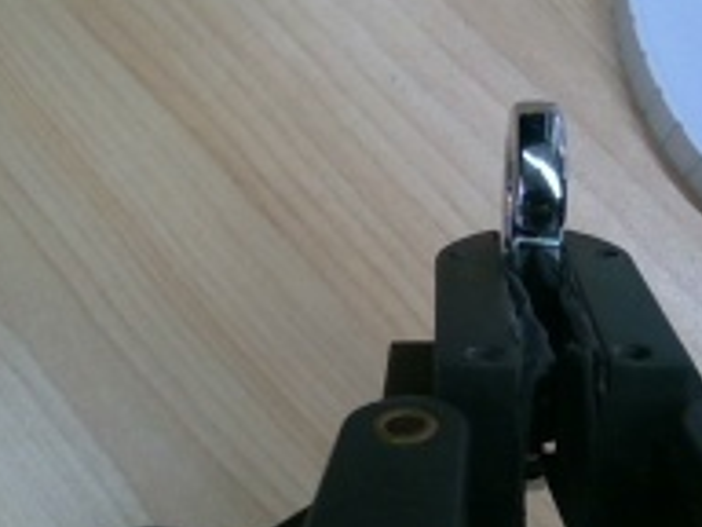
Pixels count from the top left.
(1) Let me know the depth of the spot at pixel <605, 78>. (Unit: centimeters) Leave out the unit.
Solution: 20.1
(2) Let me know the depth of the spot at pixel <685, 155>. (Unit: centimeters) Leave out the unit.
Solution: 18.6
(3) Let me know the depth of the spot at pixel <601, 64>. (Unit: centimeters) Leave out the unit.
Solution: 20.2
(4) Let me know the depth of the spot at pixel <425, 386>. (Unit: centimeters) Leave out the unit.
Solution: 8.9
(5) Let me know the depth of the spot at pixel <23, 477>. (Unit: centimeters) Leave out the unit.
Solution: 20.6
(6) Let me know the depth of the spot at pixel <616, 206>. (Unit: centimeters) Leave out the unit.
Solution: 19.5
